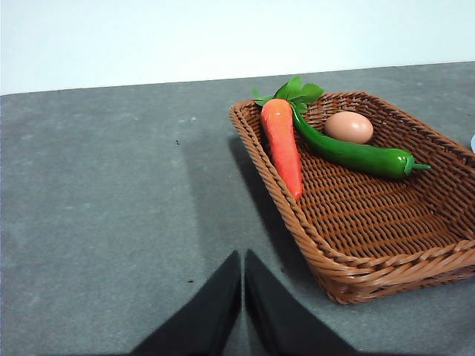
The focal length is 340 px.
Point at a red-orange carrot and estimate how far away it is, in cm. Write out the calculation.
Pixel: (283, 144)
Opposite edges: (270, 152), (296, 147)
Span in the image = sqrt((296 - 270)^2 + (152 - 147)^2) = 26 px
True span ≈ 2.9 cm
Distance from the camera = focal length * true span / span in the image = 340 * 2.9 / 26 = 37.9 cm
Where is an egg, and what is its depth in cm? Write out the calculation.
Pixel: (349, 126)
Opposite edges: (325, 122), (372, 130)
Span in the image = sqrt((372 - 325)^2 + (130 - 122)^2) = 48 px
True span ≈ 5.9 cm
Distance from the camera = focal length * true span / span in the image = 340 * 5.9 / 48 = 41.8 cm
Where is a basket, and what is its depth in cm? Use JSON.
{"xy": [386, 222], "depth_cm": 31.5}
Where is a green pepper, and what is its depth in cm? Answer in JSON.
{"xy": [356, 154], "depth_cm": 37.2}
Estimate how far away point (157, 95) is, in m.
0.67
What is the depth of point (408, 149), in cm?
37.5
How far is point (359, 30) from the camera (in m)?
0.76
